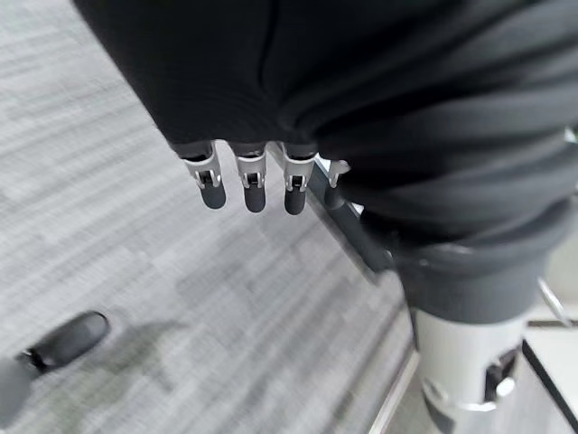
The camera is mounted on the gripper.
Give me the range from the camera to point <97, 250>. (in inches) around 22.0 in
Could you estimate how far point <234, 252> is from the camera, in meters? around 0.680 m
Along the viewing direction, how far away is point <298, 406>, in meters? around 0.669 m
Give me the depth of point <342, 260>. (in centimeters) around 82.6 cm
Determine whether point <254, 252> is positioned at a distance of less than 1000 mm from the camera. yes
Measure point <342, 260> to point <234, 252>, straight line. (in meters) around 0.327 m
